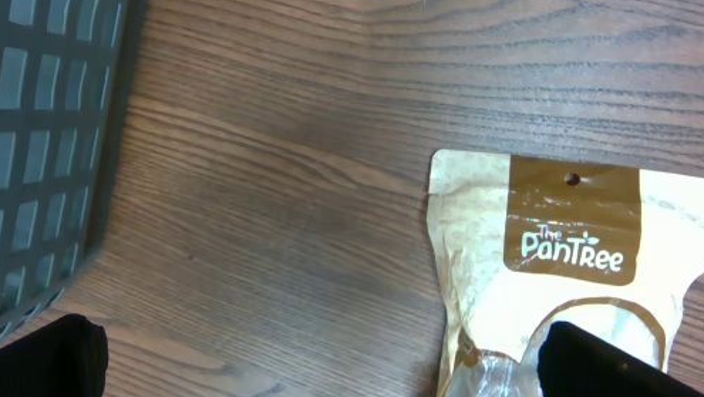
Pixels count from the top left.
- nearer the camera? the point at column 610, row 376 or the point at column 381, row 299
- The point at column 610, row 376
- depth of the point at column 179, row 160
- Around 12 inches
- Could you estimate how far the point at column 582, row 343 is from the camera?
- Around 3 inches
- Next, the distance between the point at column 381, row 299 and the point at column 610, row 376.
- Around 9 inches
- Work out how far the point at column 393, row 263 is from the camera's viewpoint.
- Around 12 inches
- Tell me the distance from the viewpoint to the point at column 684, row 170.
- Around 11 inches
